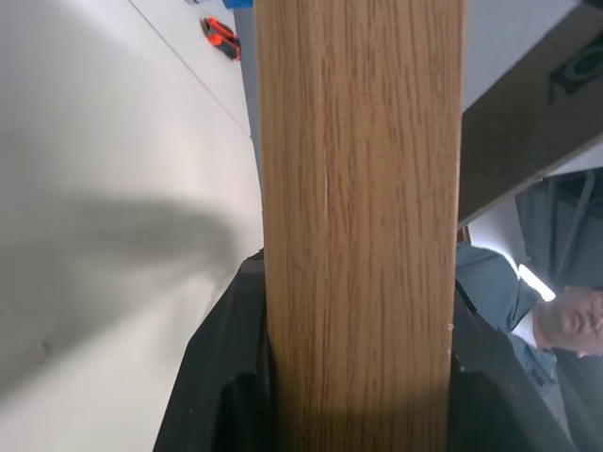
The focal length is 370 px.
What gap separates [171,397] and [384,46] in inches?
2.41

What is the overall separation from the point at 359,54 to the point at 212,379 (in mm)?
53

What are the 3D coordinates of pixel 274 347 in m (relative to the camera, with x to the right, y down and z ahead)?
(-0.004, 0.020, 0.061)

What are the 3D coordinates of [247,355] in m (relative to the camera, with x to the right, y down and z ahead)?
(-0.009, 0.020, 0.059)

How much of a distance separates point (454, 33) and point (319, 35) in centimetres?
2.0

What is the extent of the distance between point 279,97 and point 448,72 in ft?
0.083

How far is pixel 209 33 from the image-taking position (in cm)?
52.0

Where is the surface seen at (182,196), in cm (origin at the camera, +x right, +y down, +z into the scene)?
(-10.1, -2.6, 31.3)

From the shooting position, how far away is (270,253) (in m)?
0.060

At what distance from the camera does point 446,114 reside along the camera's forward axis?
0.055 m

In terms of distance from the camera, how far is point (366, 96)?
0.178 ft

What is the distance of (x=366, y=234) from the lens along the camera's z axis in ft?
0.181

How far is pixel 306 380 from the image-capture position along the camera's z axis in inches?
2.30

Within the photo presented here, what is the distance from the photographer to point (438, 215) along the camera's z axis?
55 mm

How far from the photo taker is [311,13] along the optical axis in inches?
2.11

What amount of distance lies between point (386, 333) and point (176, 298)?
23.4 cm

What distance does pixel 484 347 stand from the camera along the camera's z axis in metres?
0.061
